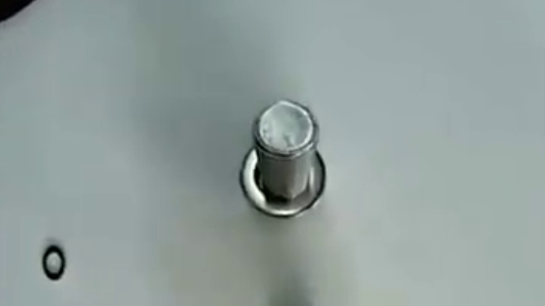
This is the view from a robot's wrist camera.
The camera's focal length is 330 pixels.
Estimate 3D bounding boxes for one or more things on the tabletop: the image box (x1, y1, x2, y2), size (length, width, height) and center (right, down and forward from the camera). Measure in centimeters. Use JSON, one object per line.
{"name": "silver metal cylinder", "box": [240, 100, 326, 218], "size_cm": [3.4, 2.4, 6.6], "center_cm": [0.3, 0.8, 11.8]}

